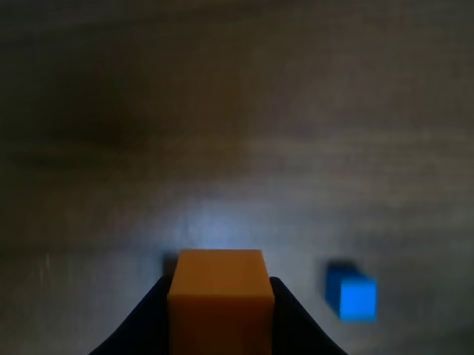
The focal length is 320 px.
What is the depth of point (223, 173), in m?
0.234
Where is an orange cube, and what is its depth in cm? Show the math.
Location: (220, 297)
Endpoints: (168, 302), (274, 302)
Size in pixels = 274 - 168 = 106 px
Physical size ≈ 2.7 cm
Distance from the camera = focal length × physical size / size in pixels = 320 × 2.7 / 106 = 8.2 cm
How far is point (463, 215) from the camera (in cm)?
25.1
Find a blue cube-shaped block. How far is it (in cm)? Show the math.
Location: (350, 287)
Endpoints: (351, 267), (351, 320)
Size in pixels = 320 - 267 = 53 px
Physical size ≈ 3.8 cm
Distance from the camera = focal length × physical size / size in pixels = 320 × 3.8 / 53 = 22.9 cm
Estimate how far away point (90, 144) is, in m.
0.227
